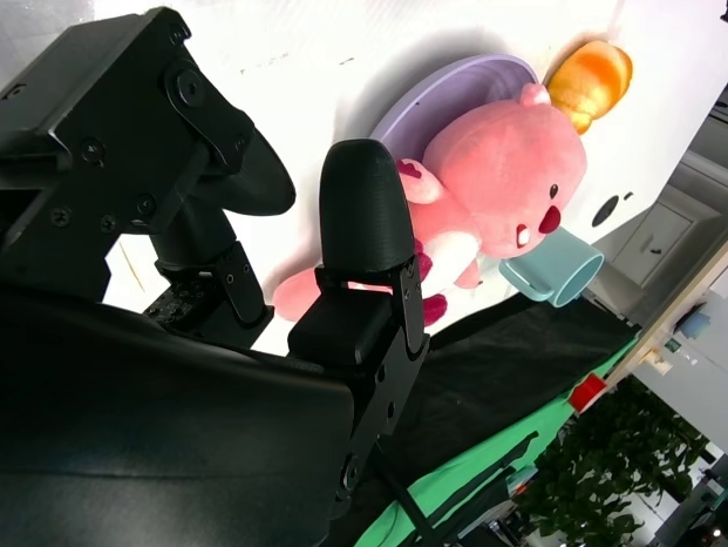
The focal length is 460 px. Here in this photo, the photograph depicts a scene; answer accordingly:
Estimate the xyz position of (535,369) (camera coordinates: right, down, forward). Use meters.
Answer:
(0.379, 0.212, 1.017)

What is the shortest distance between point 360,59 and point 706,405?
2733 mm

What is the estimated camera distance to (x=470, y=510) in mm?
1176

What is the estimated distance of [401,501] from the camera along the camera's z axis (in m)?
0.803

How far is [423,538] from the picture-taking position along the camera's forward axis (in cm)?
82.0

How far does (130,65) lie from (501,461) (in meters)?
1.195

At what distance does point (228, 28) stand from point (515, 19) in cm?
21.8

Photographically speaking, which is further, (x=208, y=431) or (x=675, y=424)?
(x=675, y=424)

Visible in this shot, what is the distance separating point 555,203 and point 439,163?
0.086 metres

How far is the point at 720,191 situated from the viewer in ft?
6.020

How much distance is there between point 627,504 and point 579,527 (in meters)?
0.485

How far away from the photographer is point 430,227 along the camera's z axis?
12.01 inches

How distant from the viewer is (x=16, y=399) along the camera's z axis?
47 millimetres

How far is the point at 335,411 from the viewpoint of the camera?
81mm

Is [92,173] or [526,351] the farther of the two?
[526,351]

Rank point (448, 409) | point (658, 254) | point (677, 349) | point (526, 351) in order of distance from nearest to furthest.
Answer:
point (448, 409)
point (526, 351)
point (658, 254)
point (677, 349)

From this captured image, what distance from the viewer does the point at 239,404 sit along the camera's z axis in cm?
6.6

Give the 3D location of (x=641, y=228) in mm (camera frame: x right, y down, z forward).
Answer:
(1204, -196, 1982)

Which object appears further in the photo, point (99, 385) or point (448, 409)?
point (448, 409)

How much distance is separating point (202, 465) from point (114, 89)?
0.055 metres

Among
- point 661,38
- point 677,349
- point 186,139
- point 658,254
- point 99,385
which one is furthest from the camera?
point 677,349

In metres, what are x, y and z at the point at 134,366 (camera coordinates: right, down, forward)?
(-0.028, 0.011, 0.057)

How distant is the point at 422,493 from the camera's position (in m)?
0.854
